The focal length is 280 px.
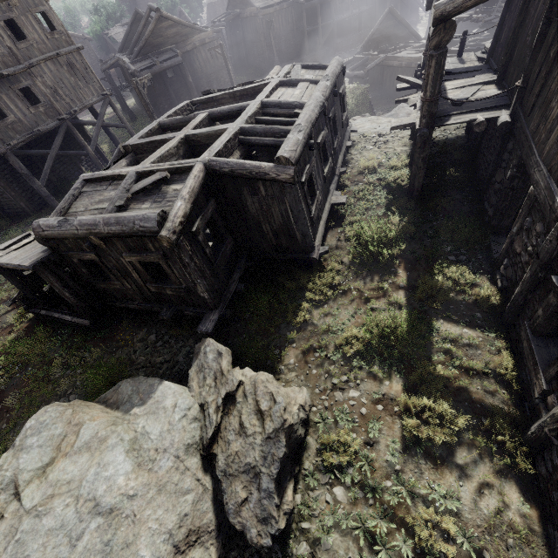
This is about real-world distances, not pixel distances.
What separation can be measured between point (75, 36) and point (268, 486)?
2506 inches

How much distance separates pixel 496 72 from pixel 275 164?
28.9 ft

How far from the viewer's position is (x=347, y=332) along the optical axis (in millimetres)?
6902

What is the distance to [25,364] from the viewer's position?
29.8 feet

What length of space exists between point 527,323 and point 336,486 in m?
4.67

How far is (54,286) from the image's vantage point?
851 cm

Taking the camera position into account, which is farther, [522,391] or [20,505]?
[522,391]

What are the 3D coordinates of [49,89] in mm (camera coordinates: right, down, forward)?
(-14436, -11916, 17531)

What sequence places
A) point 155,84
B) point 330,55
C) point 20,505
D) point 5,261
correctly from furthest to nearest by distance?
1. point 330,55
2. point 155,84
3. point 5,261
4. point 20,505

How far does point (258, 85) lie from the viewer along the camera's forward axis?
1173cm

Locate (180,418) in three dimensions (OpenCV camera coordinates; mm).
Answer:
(-1910, 2708, 5434)

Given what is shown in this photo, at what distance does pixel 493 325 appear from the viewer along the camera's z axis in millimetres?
6289

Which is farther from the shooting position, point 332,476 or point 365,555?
point 332,476

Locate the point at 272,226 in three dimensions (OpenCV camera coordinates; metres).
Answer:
(-0.19, -1.54, 8.14)

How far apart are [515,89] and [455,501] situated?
9737 mm

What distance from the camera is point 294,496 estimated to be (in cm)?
505

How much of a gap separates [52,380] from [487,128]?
16230 mm

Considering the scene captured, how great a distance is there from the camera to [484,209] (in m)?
8.73

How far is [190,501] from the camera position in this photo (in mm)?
4742

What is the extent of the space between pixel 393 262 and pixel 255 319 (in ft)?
14.2

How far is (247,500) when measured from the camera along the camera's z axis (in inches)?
180

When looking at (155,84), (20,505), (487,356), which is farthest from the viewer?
(155,84)

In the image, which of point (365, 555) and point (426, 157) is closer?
point (365, 555)
